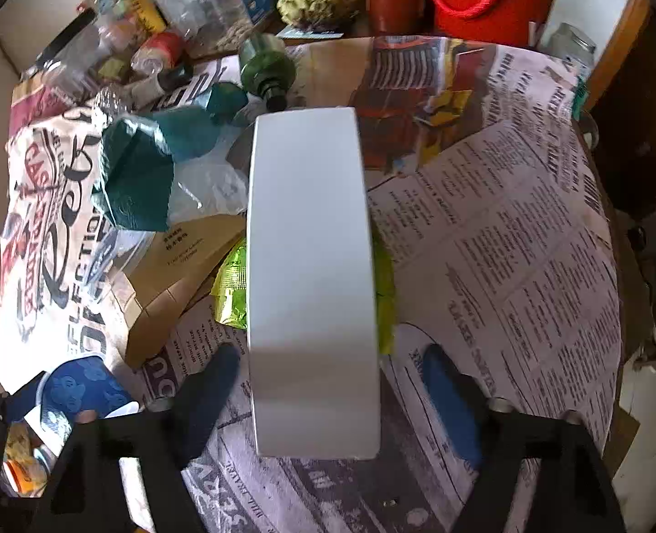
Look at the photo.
[request] Give a pixel on a green bottle, and its distance along the optical axis in mm.
[reply] (267, 67), 153 millimetres
[request] What's the range from the camera to the long white box at (310, 274)?
[reply] 107 millimetres
[request] How much distance lies between point (404, 104) and point (390, 307), point to point?
[reply] 142 millimetres
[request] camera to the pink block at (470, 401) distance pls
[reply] I can't find the pink block in this picture.
